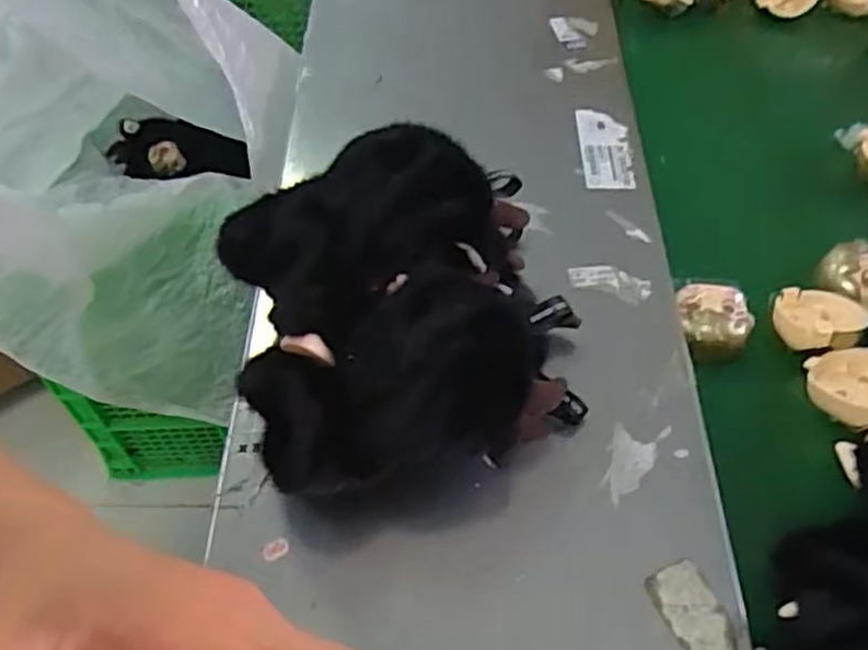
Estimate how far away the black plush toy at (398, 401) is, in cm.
34.2
